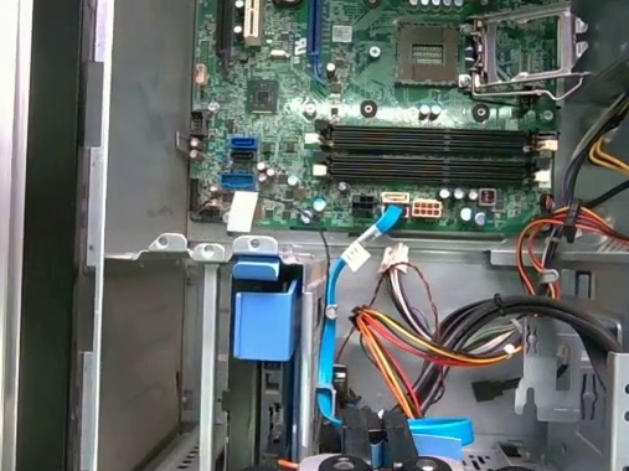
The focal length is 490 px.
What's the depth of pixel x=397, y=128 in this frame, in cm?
Measured from the camera, pixel x=397, y=128 is 32.7 centimetres away.

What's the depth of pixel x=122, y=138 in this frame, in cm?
Measured from the camera, pixel x=122, y=138 is 25.8 centimetres away.

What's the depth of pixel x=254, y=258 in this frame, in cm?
Measured from the camera, pixel x=254, y=258 is 19.6 centimetres away.

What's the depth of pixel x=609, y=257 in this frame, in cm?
Measured from the camera, pixel x=609, y=257 is 23.4 centimetres away.

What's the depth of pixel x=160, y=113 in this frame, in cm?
Measured from the camera, pixel x=160, y=113 is 30.2 centimetres away.

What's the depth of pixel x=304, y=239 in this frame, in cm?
Measured from the camera, pixel x=304, y=239 is 34.5 centimetres away.

